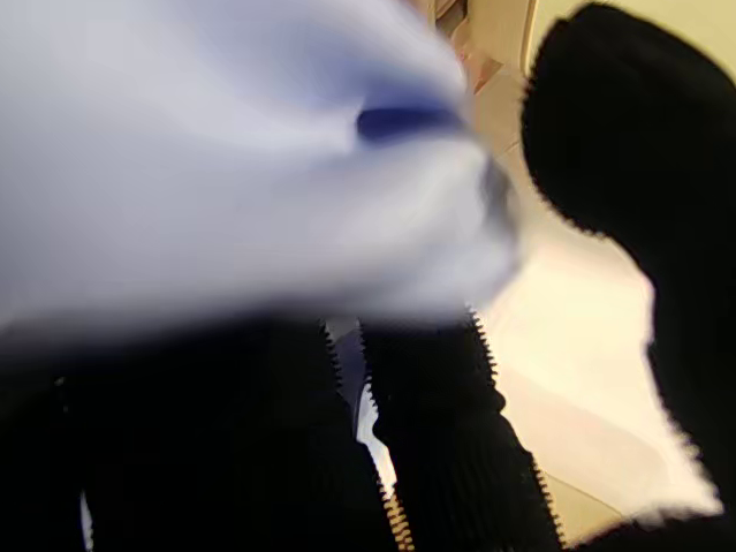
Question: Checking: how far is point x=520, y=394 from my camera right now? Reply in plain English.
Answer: 15.4 in from the camera.

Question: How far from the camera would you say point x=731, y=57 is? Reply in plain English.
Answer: Depth: 20.2 in.

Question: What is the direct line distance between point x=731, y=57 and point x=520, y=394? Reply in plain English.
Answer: roughly 13.2 in

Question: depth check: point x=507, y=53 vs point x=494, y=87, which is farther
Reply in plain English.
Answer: Point x=494, y=87, I'd say.

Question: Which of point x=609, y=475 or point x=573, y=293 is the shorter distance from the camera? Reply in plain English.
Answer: Point x=609, y=475 is nearer.

